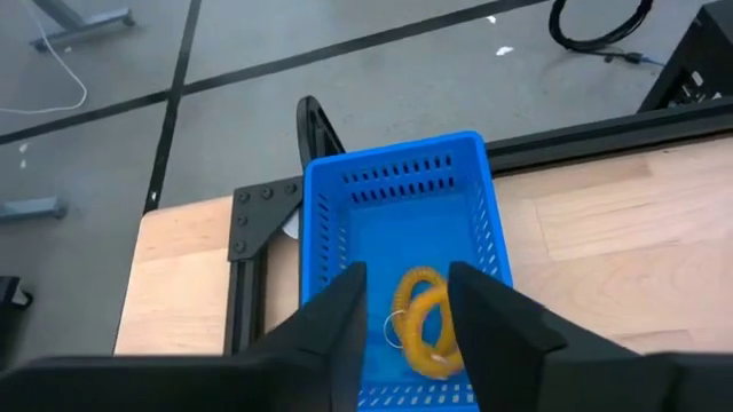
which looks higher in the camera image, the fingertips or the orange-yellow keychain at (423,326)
The fingertips.
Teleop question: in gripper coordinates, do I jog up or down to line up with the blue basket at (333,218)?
Down.
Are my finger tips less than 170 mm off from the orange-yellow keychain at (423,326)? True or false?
True.
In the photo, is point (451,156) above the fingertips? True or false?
True.
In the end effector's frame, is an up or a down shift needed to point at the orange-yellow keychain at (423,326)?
Down.
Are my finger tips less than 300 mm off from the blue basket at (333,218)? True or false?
True.
